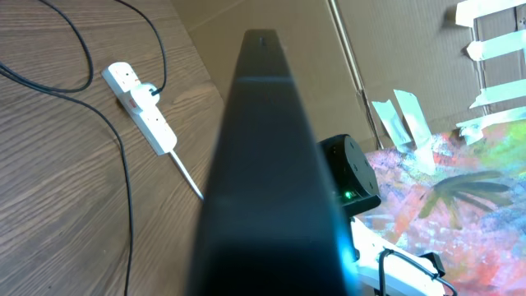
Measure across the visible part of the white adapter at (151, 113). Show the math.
Physical size ~ 20.7 cm
Opposite edges: (115, 62), (174, 146)
Size in the image = sqrt((174 - 115)**2 + (146 - 62)**2) = 103 px
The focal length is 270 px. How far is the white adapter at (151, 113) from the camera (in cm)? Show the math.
Depth = focal length * physical size / size in the image = 270 * 20.7 / 103 = 54.3 cm
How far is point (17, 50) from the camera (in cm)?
40.1
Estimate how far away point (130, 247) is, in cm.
47.2
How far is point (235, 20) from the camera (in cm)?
81.5
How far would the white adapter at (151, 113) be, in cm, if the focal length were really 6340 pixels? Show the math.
Depth = focal length * physical size / size in the image = 6340 * 20.7 / 103 = 1274.2 cm
